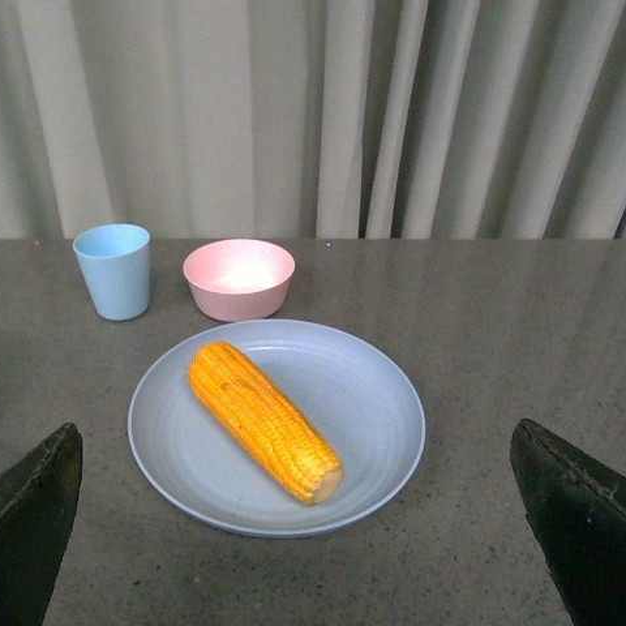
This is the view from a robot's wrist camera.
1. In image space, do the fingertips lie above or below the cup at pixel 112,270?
below
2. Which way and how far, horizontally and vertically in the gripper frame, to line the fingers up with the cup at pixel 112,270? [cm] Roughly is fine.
14 to the left and 14 down
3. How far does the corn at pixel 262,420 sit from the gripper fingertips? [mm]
270
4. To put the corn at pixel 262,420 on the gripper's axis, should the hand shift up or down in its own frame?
down
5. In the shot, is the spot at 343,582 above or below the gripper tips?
below
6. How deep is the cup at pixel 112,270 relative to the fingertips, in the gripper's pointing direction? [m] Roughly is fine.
0.38
